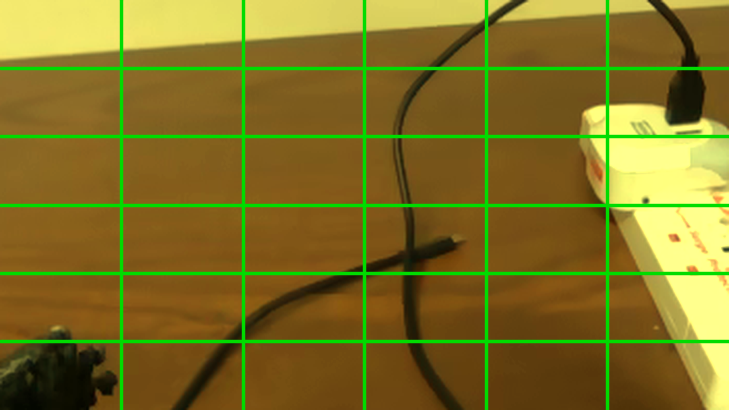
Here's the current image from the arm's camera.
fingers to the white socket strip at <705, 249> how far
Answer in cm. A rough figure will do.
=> About 25 centimeters
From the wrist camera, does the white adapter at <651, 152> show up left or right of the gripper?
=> Right
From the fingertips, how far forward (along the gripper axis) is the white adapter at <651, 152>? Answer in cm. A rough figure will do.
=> About 22 centimeters
